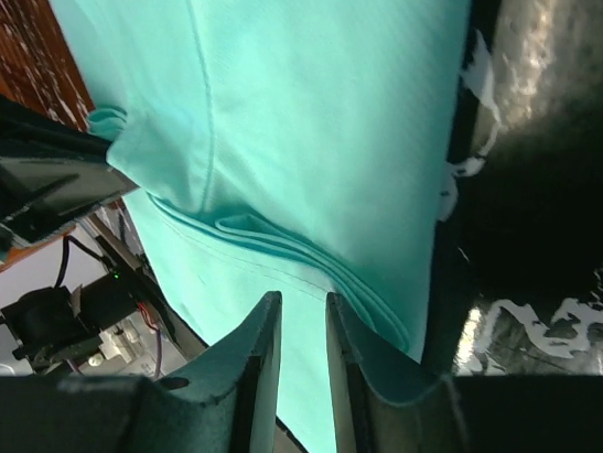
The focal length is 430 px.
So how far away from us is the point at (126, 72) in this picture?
8.0 inches.
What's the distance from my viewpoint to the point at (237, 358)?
3.5 inches.
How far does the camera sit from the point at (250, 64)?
5.0 inches.
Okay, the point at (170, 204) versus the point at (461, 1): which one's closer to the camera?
The point at (461, 1).
